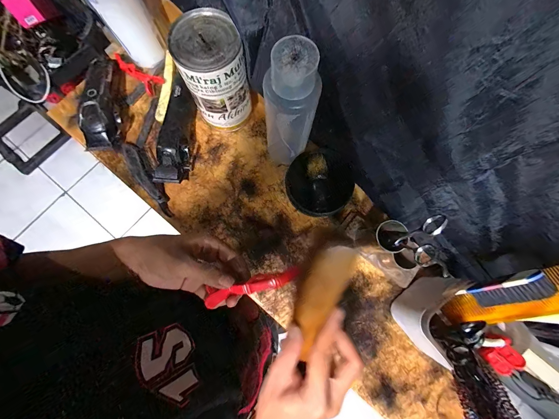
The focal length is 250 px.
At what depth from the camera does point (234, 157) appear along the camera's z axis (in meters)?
0.413

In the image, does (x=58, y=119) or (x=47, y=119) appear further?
(x=47, y=119)

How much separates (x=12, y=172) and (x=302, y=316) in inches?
72.95

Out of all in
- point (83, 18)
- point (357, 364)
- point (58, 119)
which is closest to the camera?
point (357, 364)

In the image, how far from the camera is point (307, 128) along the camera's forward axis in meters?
0.340

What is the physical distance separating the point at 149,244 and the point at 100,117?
0.235 meters

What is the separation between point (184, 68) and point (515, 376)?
43.15 inches

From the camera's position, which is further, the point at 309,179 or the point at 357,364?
the point at 309,179

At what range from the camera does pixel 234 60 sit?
292 mm

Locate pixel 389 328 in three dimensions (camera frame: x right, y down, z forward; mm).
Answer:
(160, 174, 364)

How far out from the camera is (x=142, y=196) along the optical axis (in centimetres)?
40.2

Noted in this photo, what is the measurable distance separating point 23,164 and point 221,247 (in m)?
1.675

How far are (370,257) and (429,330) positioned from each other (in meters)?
0.117

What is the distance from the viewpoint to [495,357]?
0.887ft

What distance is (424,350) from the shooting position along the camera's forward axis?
35.5 centimetres

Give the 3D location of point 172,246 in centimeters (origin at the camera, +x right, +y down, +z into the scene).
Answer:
(-12.1, 4.2, 28.1)

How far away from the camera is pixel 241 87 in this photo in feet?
1.111

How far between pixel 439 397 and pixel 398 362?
67mm

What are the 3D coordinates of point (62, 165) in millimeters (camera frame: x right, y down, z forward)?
(-1166, -238, 1338)

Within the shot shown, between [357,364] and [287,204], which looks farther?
[287,204]

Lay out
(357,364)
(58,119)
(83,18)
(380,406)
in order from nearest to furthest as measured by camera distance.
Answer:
(357,364) < (380,406) < (58,119) < (83,18)

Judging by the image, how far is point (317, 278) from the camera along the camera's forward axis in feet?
0.754

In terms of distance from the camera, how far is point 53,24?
2.442 feet
